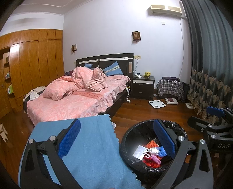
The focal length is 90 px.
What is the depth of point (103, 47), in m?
2.246
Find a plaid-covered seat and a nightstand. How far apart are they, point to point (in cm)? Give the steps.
Plaid-covered seat: pixel (170, 88), depth ~ 172.6 cm
Nightstand: pixel (143, 87), depth ~ 184.9 cm
Difference across the image ~ 61.6 cm
Depth difference = 184.9 - 172.6 = 12.3 cm
Total distance = sqrt(difference across the image**2 + depth difference**2) = sqrt(61.6**2 + 12.3**2) = 62.8 cm
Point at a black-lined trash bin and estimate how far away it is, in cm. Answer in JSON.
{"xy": [128, 139], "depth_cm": 40.8}
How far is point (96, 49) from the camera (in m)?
2.343
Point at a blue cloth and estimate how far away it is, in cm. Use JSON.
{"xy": [93, 148], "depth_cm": 35.3}
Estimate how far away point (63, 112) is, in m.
0.730
